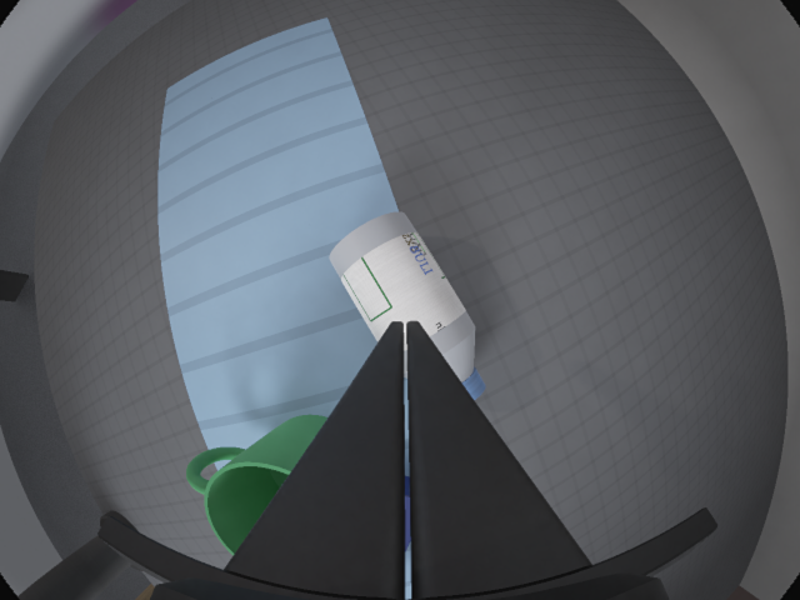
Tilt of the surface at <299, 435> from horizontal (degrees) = 88
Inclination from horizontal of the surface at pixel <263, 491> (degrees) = 88
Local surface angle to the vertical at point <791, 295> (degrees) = 0
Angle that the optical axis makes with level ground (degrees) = 86
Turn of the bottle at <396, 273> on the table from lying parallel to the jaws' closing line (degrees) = 60
